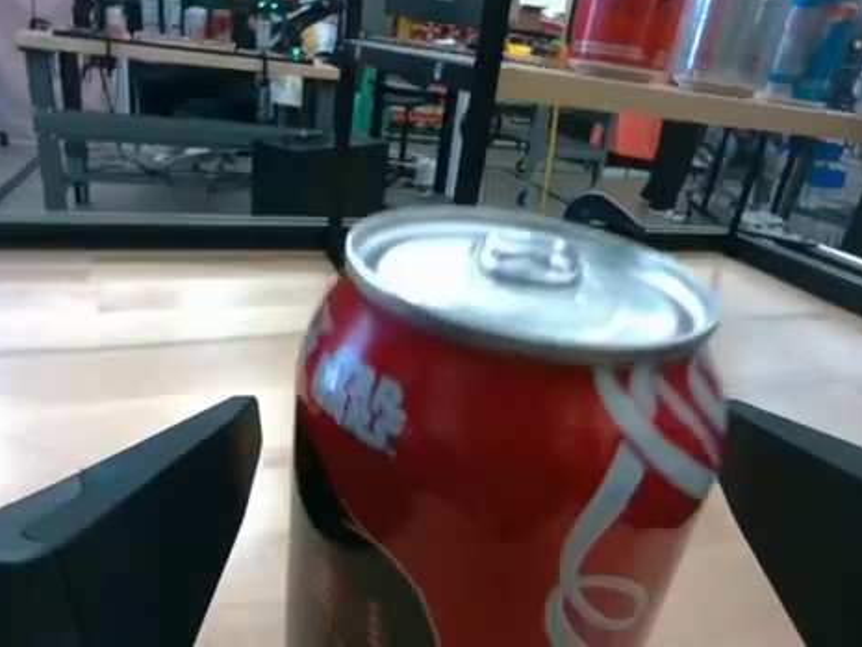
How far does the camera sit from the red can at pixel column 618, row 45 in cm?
37.8 cm
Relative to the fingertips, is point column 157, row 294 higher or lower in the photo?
higher
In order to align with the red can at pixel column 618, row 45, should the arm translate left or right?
right
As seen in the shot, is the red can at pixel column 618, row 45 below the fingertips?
no
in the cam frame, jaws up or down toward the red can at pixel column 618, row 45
up
